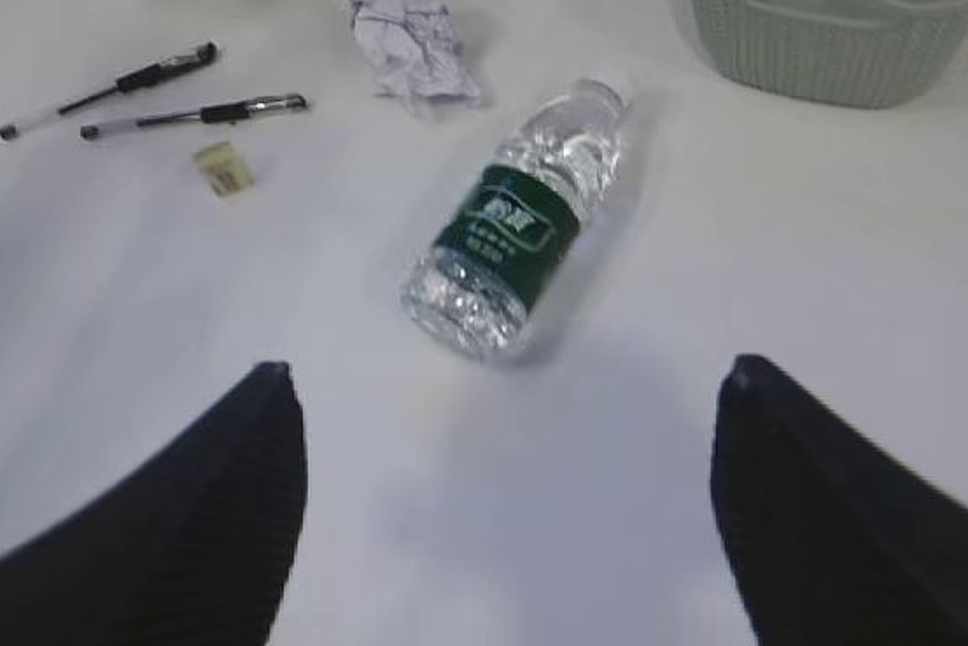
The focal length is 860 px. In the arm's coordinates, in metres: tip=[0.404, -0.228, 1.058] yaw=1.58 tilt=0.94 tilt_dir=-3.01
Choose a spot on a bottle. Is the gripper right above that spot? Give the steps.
Bottle: at (515, 219)
Spot straight below the gripper: (605, 583)
Gap right in the image ≈ -0.030 m
Gap up in the image ≈ 0.157 m
Image right, in the arm's axes = (cos(yaw), sin(yaw)) = (cos(1.58), sin(1.58)) = (-0.009, 1.000)
Image up, in the arm's axes = (-sin(yaw), cos(yaw)) = (-1.000, -0.009)
Move = gap right * image right + gap up * image up = -0.030 * (-0.009, 1.000) + 0.157 * (-1.000, -0.009) = (-0.157, -0.031) m
Goal = tip + move = (0.404, -0.228) + (-0.157, -0.031) = (0.247, -0.259) m
Distance to move = sqrt((-0.157)^2 + (-0.031)^2) = 0.160 m
Lined up (within 0.02 m)? 0.160 >= 0.02, so no
